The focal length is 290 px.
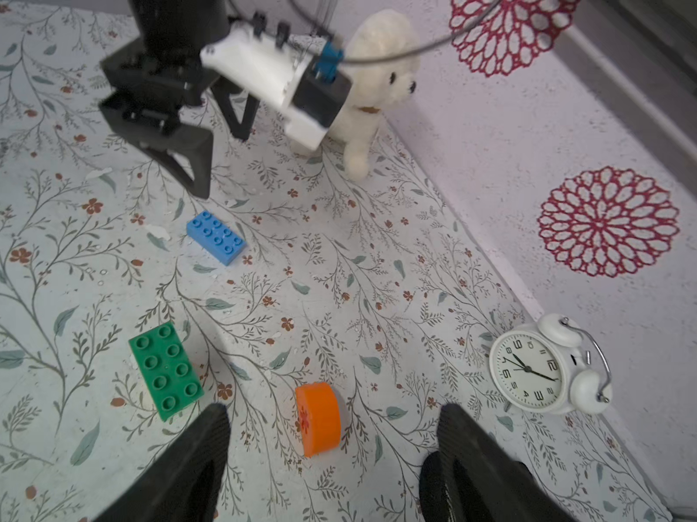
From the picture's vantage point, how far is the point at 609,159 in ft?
1.548

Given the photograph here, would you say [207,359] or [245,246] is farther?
[245,246]

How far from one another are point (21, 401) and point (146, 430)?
99 mm

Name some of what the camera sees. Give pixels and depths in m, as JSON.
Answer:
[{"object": "orange dome", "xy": [318, 423], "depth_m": 0.294}]

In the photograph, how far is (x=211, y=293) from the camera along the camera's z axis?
33.7 centimetres

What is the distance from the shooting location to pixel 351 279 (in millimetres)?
436

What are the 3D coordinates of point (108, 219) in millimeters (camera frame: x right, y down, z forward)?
(-278, -46, 321)

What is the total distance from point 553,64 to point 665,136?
0.182 meters

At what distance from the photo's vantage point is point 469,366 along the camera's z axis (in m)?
0.464

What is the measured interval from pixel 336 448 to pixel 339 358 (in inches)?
3.56

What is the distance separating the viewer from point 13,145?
308 mm

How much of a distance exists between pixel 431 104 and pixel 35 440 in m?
0.754

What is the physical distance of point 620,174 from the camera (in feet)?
1.537

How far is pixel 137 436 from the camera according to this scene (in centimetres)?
25.5

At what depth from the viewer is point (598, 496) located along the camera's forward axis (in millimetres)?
461

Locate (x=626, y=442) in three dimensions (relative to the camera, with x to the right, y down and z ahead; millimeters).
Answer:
(505, 309, 568)

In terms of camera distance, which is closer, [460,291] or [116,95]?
[116,95]

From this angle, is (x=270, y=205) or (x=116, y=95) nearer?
(x=116, y=95)
